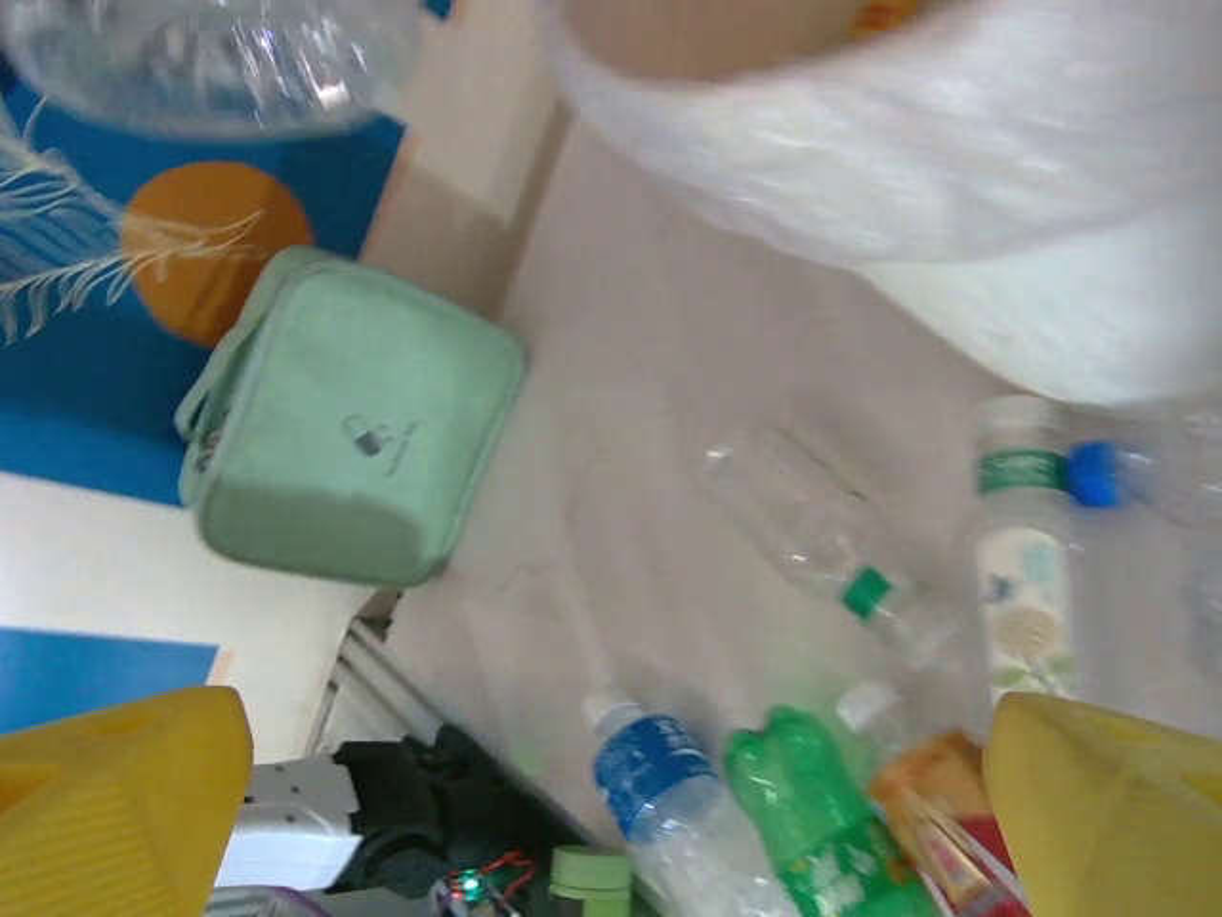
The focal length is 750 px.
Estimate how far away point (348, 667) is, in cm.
78.5
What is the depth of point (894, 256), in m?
0.217
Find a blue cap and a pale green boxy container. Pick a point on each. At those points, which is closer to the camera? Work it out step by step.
Blue cap: pixel (1093, 482), depth ≈ 32.7 cm
Pale green boxy container: pixel (340, 419), depth ≈ 60.3 cm
Depths: 32.7 < 60.3
Closer: blue cap
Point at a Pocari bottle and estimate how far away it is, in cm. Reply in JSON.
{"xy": [694, 845], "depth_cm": 39.7}
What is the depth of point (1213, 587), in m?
0.317
